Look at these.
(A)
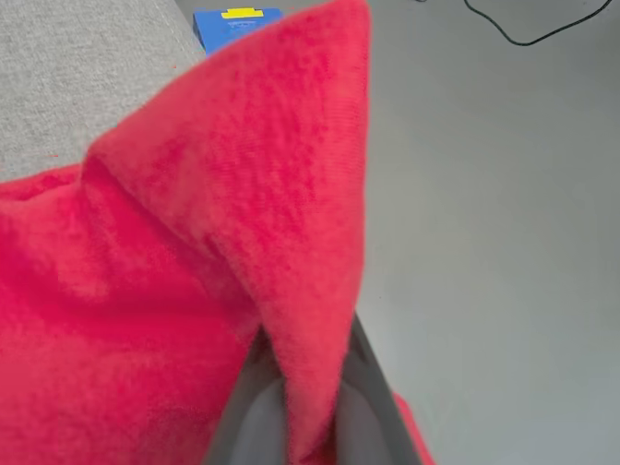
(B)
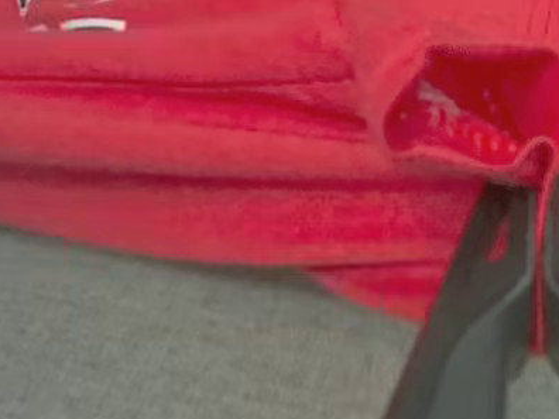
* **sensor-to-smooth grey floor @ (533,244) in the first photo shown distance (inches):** 30
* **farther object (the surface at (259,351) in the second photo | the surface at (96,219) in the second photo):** surface at (96,219) in the second photo
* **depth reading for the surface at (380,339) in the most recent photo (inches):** 6
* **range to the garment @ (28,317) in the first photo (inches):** 5
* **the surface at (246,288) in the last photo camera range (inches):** 7
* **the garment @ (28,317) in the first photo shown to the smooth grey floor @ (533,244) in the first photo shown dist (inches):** 31
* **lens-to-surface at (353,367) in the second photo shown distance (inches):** 6
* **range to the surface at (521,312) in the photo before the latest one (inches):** 28
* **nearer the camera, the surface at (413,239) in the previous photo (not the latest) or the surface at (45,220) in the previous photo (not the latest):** surface at (45,220) in the previous photo (not the latest)
